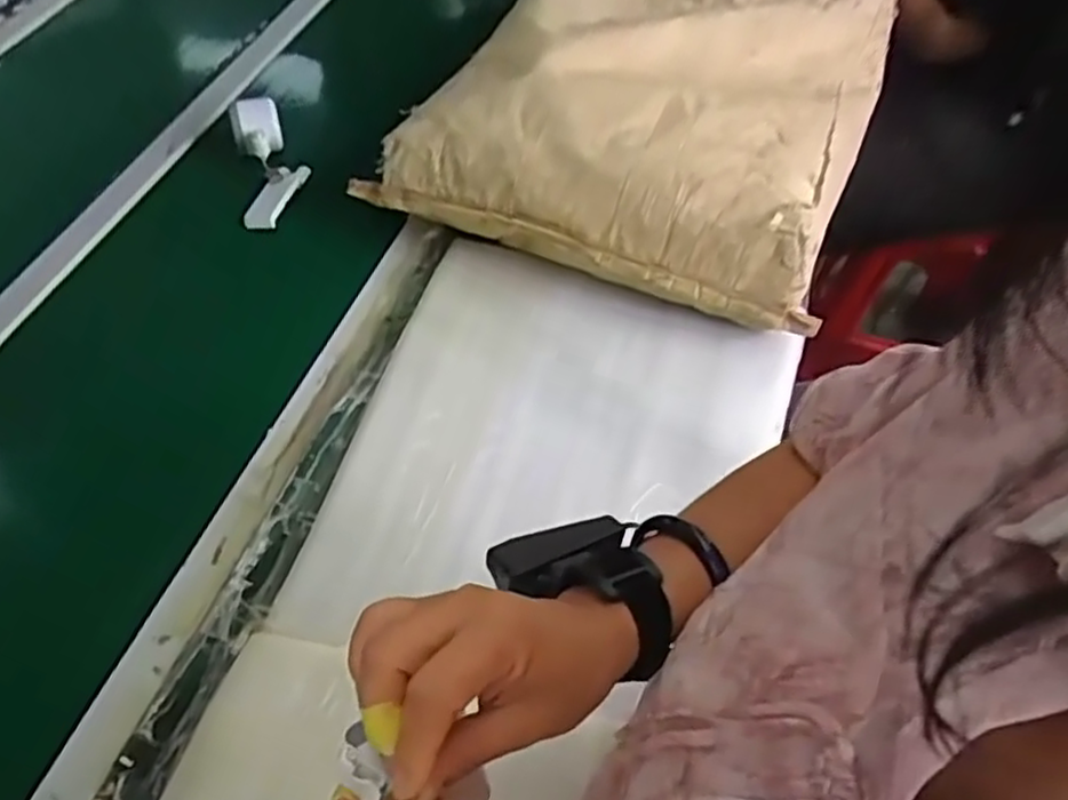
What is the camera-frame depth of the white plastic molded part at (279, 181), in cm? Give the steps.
Opposite edges: (256, 96), (272, 230)
Actual size across the view: about 15.6 cm
Size in the image = sqrt((272 - 256)^2 + (230 - 96)^2) = 135 px
Focal length: about 790 px
Depth = focal length * actual size / size in the image = 790 * 15.6 / 135 = 91.3 cm
